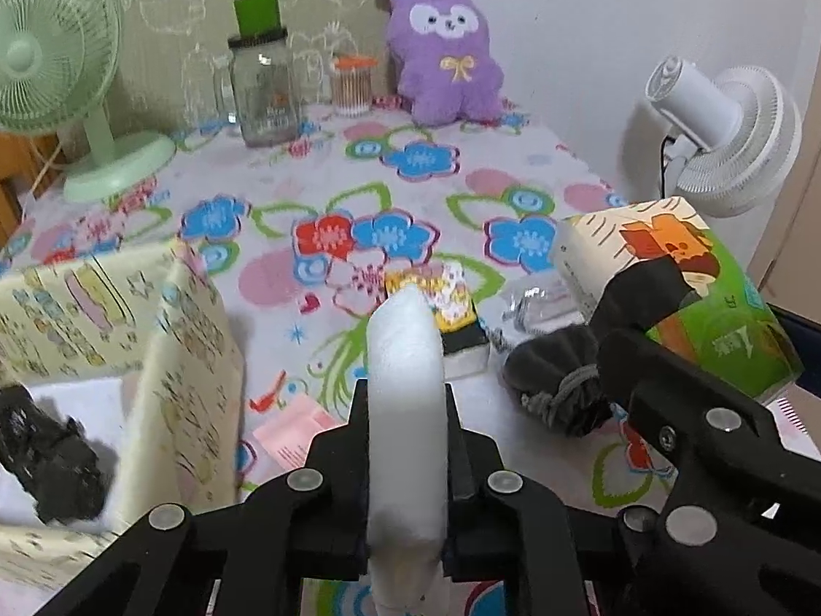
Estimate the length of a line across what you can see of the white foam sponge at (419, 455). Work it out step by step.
Actual span ≈ 1.6 cm
Edges: (369, 456), (448, 455)
Apparent span = sqrt((448 - 369)^2 + (456 - 455)^2) = 79 px
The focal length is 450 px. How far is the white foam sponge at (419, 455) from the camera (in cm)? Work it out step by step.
Depth = focal length * actual span / apparent span = 450 * 1.6 / 79 = 9.1 cm
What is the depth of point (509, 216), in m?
0.377
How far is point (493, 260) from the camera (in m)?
0.335
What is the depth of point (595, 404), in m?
0.202
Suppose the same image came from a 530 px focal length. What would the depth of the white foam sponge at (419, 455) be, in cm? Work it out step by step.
Depth = focal length * actual span / apparent span = 530 * 1.6 / 79 = 10.7 cm
